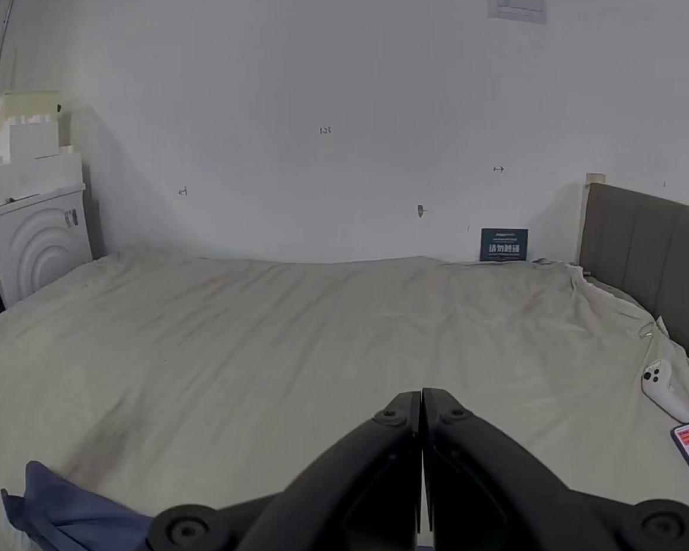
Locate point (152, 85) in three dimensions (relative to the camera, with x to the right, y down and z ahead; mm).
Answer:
(-887, -771, 1175)

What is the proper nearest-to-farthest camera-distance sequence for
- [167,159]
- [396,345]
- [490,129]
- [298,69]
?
[396,345] → [490,129] → [298,69] → [167,159]

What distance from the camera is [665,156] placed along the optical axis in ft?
2.677

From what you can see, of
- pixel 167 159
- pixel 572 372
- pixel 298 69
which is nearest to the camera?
pixel 572 372

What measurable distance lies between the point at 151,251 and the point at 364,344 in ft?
3.909

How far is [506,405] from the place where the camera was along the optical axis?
451mm

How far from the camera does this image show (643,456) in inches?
11.15

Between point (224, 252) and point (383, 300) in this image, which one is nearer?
point (383, 300)

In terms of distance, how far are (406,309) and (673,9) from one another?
1635 mm

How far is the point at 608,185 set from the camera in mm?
765

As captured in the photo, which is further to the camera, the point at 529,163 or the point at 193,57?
the point at 193,57

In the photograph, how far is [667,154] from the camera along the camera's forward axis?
81.0cm

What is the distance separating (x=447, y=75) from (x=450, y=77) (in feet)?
0.043

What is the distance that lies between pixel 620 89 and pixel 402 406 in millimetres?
1384

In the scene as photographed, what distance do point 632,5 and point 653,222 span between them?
39.32 inches

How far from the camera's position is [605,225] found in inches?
29.90

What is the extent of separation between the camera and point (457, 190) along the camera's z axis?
1.076 m

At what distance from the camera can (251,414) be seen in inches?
19.80

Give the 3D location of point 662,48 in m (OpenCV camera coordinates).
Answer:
(1.176, -0.895, 0.659)

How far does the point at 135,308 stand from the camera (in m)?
0.857

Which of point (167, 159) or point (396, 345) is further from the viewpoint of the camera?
point (167, 159)

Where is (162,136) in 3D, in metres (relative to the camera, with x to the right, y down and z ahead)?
(-0.809, -0.556, 1.244)

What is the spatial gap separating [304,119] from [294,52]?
0.255 metres
